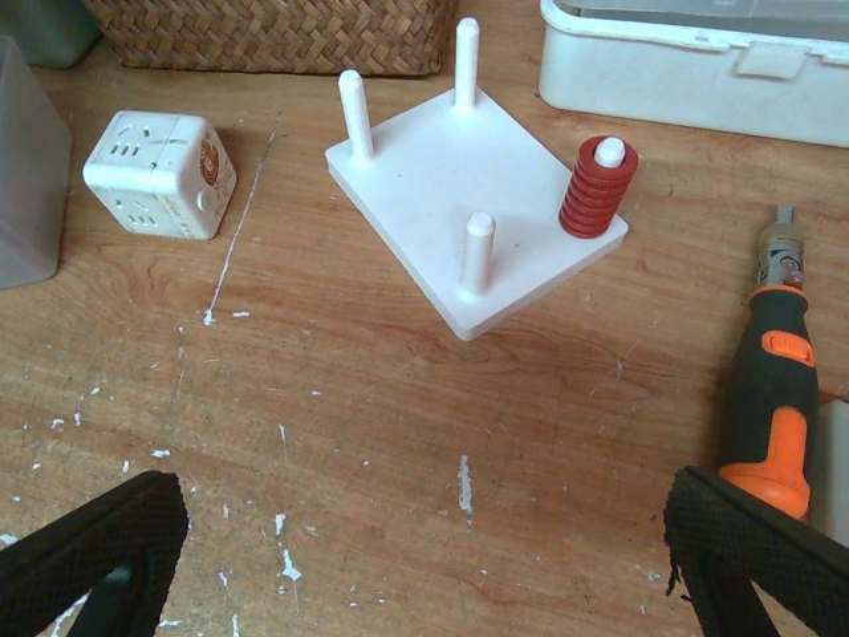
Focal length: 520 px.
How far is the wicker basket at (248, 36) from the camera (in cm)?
38.8
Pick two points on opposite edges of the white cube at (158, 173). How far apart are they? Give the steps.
True size ≈ 7.1 cm
Edge pixels: (153, 233), (165, 113)
Size in pixels = √((165 - 153)² + (233 - 113)²) = 121 px
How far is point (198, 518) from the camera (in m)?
0.247
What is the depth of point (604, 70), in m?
0.327
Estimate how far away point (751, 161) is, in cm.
34.0
